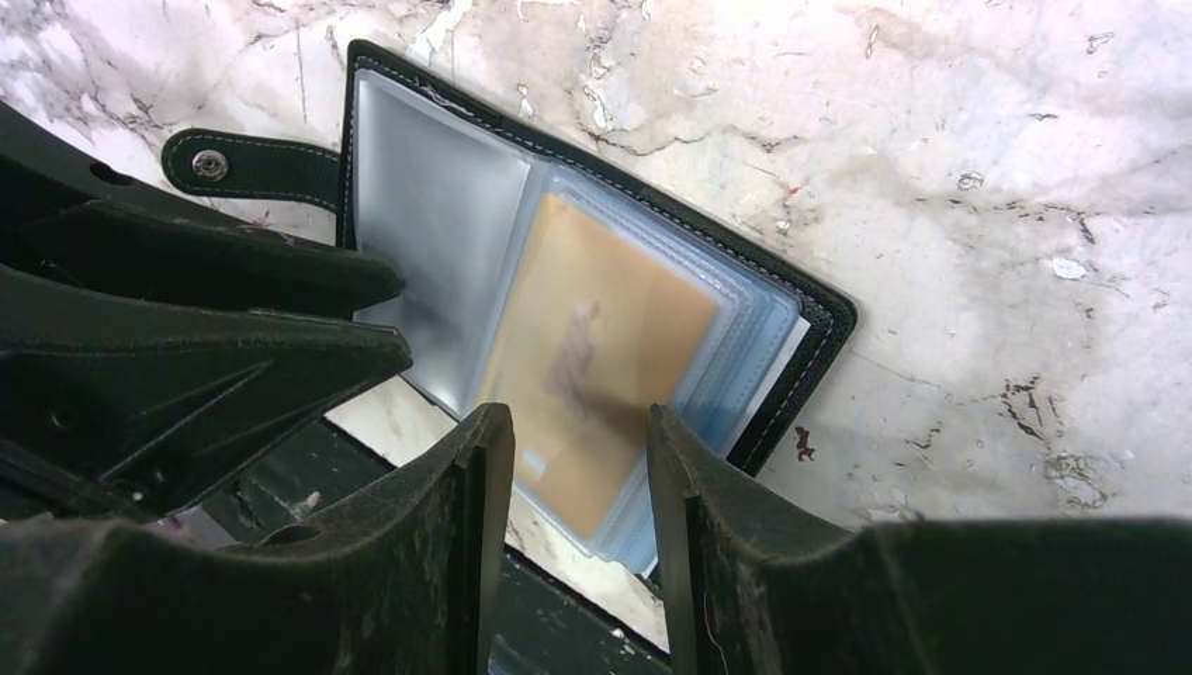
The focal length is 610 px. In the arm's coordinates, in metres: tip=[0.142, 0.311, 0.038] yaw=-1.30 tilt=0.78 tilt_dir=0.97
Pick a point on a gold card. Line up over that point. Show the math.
Gold card: pixel (606, 319)
Going straight down, the gripper lands at: (613, 395)
Offset right in the image ≈ -0.001 m
Offset up in the image ≈ 0.021 m
Image right, in the arm's axes = (cos(yaw), sin(yaw)) = (cos(-1.30), sin(-1.30)) = (0.267, -0.964)
Image up, in the arm's axes = (-sin(yaw), cos(yaw)) = (0.964, 0.267)
Move = offset right × image right + offset up × image up = -0.001 × (0.267, -0.964) + 0.021 × (0.964, 0.267) = (0.020, 0.007) m
Goal = tip + move = (0.142, 0.311) + (0.020, 0.007) = (0.162, 0.318) m
Distance to move = √(0.020² + 0.007²) = 0.021 m
Already lined up (within 0.02 m)? 0.021 ≥ 0.02, so no
